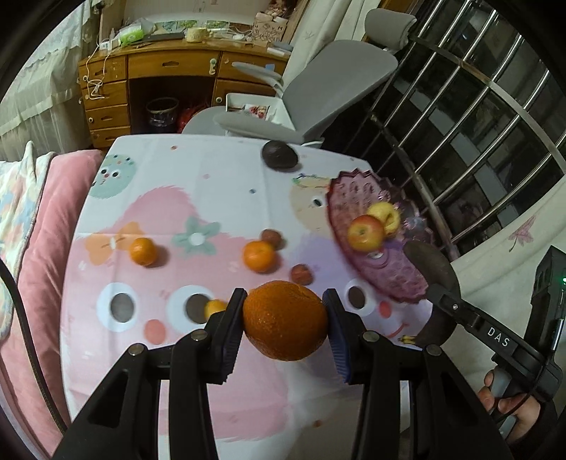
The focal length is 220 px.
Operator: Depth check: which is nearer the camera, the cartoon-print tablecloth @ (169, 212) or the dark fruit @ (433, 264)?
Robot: The dark fruit
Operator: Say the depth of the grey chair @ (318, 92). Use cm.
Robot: ~59.8 cm
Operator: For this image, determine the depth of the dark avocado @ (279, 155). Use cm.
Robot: ~39.7 cm
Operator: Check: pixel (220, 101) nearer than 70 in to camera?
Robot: Yep
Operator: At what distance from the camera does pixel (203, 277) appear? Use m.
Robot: ~0.286 m
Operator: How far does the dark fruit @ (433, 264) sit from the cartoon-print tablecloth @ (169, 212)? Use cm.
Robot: ~37.0 cm
